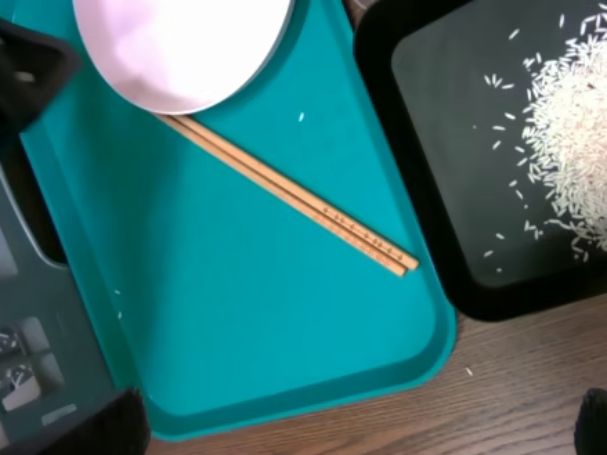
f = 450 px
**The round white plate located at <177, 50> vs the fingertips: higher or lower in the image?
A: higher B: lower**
A

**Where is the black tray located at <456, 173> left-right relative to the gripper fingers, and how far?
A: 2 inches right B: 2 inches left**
A

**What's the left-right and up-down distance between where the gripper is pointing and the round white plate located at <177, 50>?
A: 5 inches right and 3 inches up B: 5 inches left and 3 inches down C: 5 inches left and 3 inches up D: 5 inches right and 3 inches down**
C

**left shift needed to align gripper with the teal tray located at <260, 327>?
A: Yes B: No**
A

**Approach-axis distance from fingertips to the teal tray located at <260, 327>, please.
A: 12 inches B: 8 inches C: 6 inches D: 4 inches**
B

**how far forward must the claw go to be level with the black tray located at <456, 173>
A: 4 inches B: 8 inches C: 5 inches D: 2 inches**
B

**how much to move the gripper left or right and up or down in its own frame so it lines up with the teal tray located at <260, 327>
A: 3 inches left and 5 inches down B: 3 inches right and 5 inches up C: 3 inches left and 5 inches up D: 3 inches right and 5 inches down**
A

